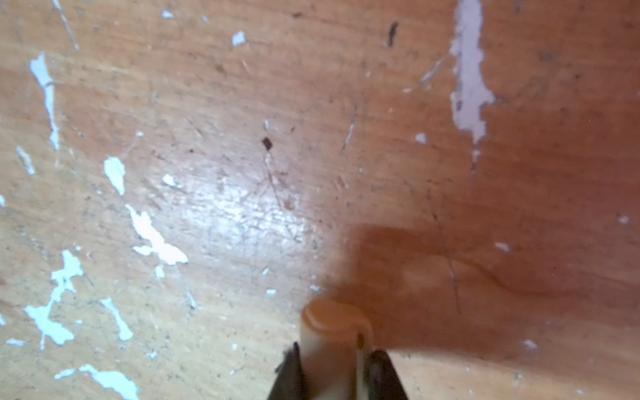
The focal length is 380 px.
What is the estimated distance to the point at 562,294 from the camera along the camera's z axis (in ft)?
0.295

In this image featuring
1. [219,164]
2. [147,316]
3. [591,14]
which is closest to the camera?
[591,14]

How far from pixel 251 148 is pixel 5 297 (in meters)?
0.103

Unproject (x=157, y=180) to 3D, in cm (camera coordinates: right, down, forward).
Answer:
(-4.2, -0.5, 10.1)

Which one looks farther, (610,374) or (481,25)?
(610,374)

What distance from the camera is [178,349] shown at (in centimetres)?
12.5

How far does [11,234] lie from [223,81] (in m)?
0.086

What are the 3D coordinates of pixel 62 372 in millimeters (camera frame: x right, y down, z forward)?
(-88, 54, 141)

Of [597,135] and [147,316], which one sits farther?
[147,316]

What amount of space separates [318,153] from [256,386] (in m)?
0.075

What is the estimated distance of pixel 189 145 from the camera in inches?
3.74

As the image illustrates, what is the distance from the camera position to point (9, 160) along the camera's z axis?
0.358 feet

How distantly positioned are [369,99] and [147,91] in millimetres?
54

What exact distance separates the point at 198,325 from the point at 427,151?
8.2 cm

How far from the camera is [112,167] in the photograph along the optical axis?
0.103m

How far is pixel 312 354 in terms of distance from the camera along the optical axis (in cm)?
9.0

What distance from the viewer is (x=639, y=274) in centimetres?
8.4

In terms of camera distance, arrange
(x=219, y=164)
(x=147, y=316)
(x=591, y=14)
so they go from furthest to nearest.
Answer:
(x=147, y=316), (x=219, y=164), (x=591, y=14)

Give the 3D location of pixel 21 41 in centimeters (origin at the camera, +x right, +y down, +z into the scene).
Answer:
(-7.4, -3.7, 9.3)

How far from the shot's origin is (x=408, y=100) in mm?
79

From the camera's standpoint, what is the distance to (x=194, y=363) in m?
0.125

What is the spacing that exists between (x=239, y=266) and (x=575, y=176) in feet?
0.275

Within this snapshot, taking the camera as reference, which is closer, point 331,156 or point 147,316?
point 331,156
